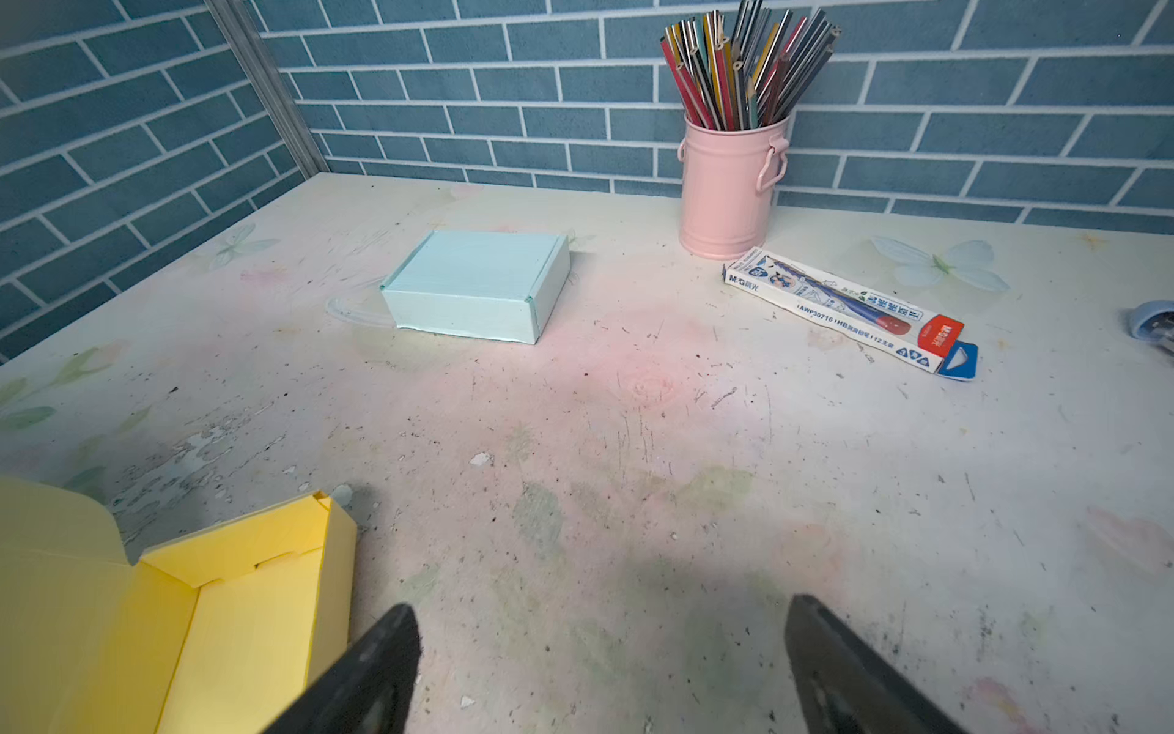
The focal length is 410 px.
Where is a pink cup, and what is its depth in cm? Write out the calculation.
Location: (731, 161)
Edge pixels: (683, 189), (772, 190)
Size in the image = sqrt((772 - 683)^2 + (190 - 189)^2) = 89 px
Actual size: about 8.2 cm
Depth = focal length * actual size / size in the image = 410 * 8.2 / 89 = 37.8 cm
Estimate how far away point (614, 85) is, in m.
0.502
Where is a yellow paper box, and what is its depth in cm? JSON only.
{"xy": [181, 643], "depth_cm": 24.1}
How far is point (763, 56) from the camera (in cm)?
38.3
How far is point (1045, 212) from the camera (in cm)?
43.8
